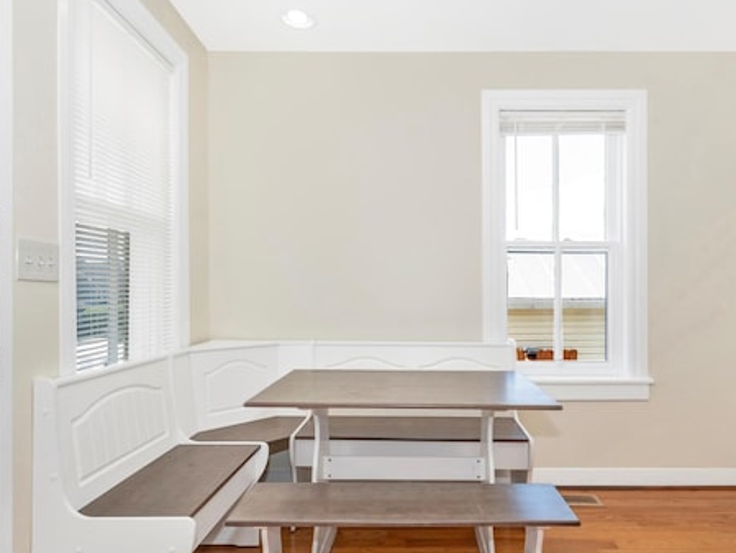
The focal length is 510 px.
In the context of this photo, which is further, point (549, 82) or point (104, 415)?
point (549, 82)

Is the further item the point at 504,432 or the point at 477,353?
the point at 477,353

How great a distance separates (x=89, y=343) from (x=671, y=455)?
126 inches

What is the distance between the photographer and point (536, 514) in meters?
1.55

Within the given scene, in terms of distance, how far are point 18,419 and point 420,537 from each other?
5.85 feet

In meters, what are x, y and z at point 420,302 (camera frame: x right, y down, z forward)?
(0.33, 0.17, 3.14)

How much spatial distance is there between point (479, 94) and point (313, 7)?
107cm

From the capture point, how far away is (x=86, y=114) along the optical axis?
210 cm

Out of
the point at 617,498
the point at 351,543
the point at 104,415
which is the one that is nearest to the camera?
the point at 104,415

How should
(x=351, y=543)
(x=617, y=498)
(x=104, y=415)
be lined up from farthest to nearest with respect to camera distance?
1. (x=617, y=498)
2. (x=351, y=543)
3. (x=104, y=415)

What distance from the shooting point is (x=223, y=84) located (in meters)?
3.27

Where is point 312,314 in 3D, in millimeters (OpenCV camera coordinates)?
(-335, 239, 3178)

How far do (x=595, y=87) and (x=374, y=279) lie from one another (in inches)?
70.4

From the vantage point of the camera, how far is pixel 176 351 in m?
2.54

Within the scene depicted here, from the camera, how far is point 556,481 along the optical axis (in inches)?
118

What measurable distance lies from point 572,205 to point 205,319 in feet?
7.88

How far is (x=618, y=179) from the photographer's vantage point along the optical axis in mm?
3193

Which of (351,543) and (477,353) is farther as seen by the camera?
(477,353)

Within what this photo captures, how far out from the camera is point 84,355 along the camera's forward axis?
2037 millimetres

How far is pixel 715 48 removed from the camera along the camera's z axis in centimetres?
305

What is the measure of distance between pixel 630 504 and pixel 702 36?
2713 mm

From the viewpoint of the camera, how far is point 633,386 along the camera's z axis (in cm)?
300

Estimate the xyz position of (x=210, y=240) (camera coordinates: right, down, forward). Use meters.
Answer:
(-0.95, -0.21, 3.23)
